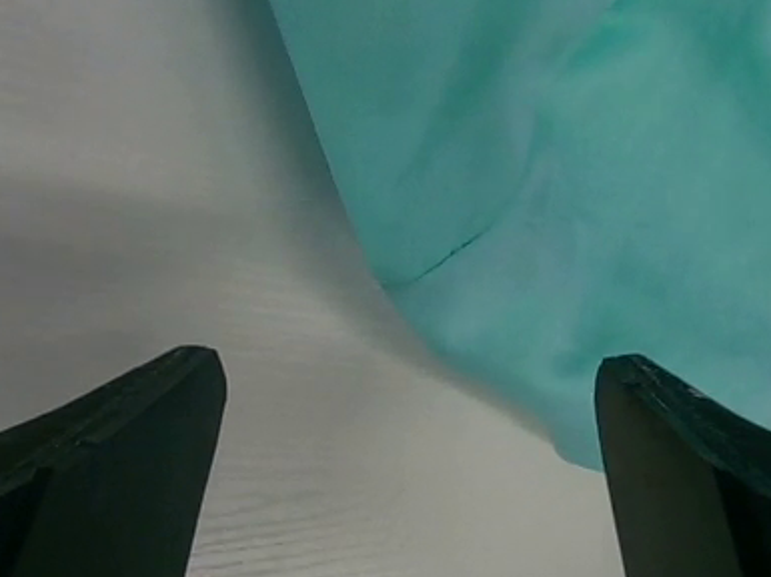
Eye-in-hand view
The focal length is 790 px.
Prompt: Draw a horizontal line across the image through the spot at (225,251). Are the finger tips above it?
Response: no

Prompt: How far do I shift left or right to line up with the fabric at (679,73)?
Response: right by 8 cm

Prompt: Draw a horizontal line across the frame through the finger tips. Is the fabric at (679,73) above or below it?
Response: above

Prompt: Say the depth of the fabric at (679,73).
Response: approx. 24 cm

